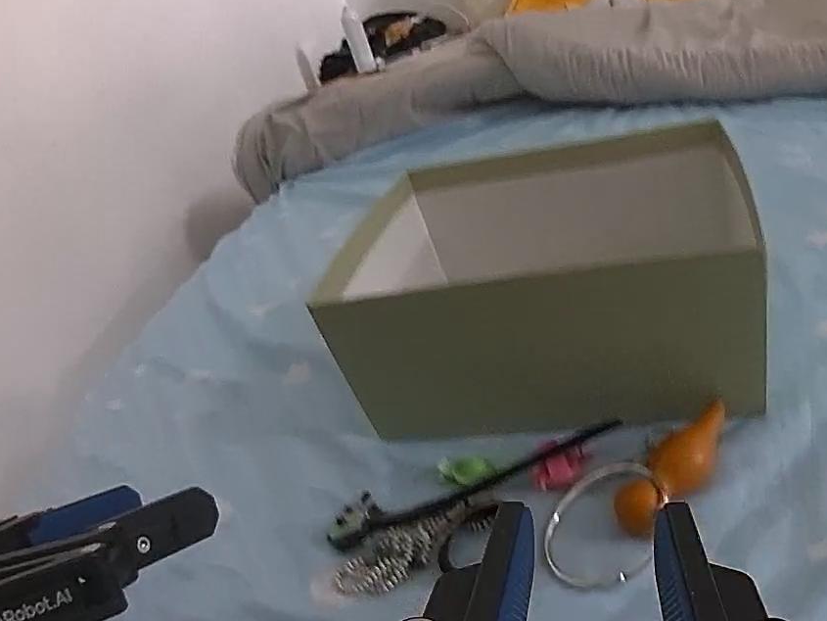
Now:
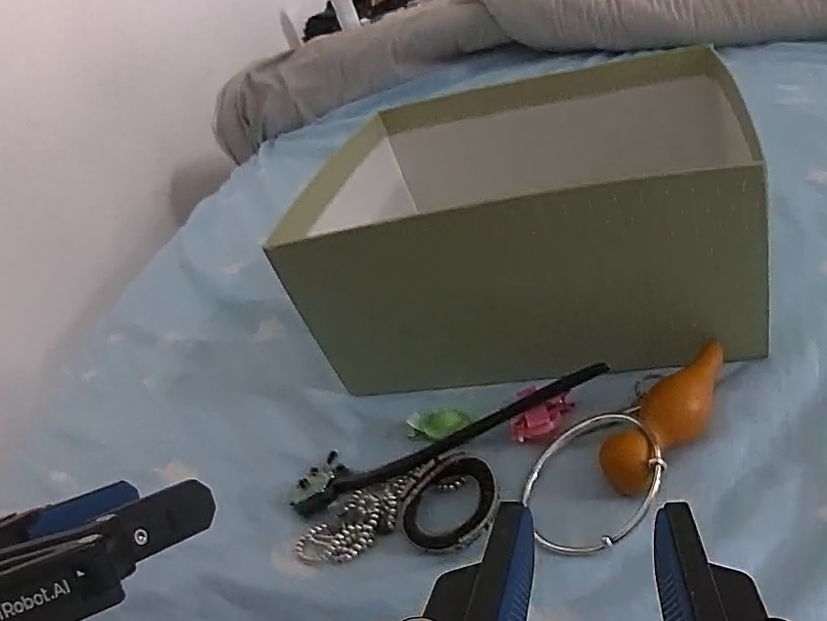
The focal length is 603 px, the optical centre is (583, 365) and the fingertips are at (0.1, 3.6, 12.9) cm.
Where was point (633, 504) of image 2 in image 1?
[644, 544]
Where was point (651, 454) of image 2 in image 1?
[660, 501]
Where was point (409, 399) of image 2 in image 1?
[438, 446]
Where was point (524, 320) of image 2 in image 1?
[546, 379]
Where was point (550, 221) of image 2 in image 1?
[573, 295]
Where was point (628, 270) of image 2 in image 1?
[642, 338]
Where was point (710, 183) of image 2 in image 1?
[715, 262]
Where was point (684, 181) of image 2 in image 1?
[692, 262]
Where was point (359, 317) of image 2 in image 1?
[395, 372]
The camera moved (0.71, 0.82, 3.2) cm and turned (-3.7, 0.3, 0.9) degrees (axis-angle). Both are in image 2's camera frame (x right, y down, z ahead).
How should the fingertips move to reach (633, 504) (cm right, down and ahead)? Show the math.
Same point in image 1: (644, 544)
Lens distortion: small
Without the rotation = (644, 544) rotated by (3.7, -0.3, -0.9) degrees = (642, 501)
Shift in x = 642 - 633 = 9 px, too small to triangulate
Estimated depth ≈ 24.1 cm
Right of the camera = (x - centre x) * depth / focal length = (633 - 583) * 24.1 / 603 = 2.0 cm
Down from the camera = (y - centre y) * depth / focal length = (504 - 365) * 24.1 / 603 = 5.6 cm
Offset = (right, down, depth) - fingertips = (2.0, 5.6, 24.1) - (0.1, 3.6, 12.9) = (1.9, 2.0, 11.2) cm
Would the fingertips close on that exact spot? no
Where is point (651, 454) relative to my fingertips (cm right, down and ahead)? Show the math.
Same point in image 1: (660, 501)
Lens distortion: small
Without the rotation = (660, 501) rotated by (3.7, -0.3, -0.9) degrees = (658, 459)
Shift in x = 658 - 651 = 7 px, too small to triangulate
Estimated depth ≈ 23.8 cm
Right of the camera = (x - centre x) * depth / focal length = (651 - 583) * 23.8 / 603 = 2.7 cm
Down from the camera = (y - centre y) * depth / focal length = (454 - 365) * 23.8 / 603 = 3.5 cm
Offset = (right, down, depth) - fingertips = (2.7, 3.5, 23.8) - (0.1, 3.6, 12.9) = (2.6, -0.1, 10.9) cm
Would the fingertips close on that exact spot? no
